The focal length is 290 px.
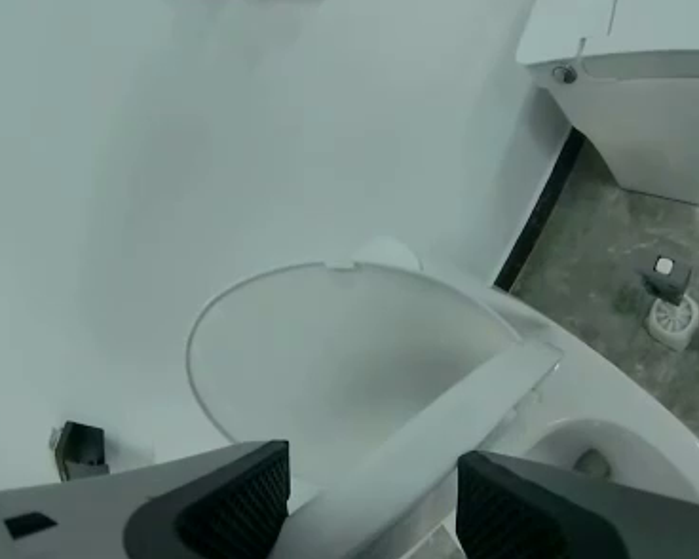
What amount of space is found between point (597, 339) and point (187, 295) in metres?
0.934

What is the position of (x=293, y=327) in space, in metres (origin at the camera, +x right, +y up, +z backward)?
(-0.060, -0.051, -0.301)

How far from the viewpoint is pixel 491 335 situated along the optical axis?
1.071 feet

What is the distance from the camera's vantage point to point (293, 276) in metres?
0.287

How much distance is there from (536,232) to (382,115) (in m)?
0.586

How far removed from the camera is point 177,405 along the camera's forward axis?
0.592 m

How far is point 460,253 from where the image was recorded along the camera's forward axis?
712 millimetres

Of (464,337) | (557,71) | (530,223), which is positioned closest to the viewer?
(464,337)

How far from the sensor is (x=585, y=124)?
1.530 ft

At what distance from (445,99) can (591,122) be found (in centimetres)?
31.3

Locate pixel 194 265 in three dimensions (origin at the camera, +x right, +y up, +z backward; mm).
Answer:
(-291, 31, -513)

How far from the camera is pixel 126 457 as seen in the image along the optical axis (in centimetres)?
58.2

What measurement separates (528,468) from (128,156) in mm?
606

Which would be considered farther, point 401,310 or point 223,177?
point 223,177

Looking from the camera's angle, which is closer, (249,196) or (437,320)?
(437,320)

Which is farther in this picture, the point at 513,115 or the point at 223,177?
the point at 513,115

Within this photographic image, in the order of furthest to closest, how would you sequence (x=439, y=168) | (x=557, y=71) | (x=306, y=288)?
(x=439, y=168)
(x=557, y=71)
(x=306, y=288)

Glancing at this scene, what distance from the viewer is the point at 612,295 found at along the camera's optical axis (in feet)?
1.820

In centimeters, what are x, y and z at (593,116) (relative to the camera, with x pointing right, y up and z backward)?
(47.8, 34.1, -43.1)

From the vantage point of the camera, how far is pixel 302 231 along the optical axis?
0.563 m

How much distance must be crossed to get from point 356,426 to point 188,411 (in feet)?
1.633

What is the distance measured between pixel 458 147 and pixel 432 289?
0.460 metres

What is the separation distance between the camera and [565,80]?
393 millimetres
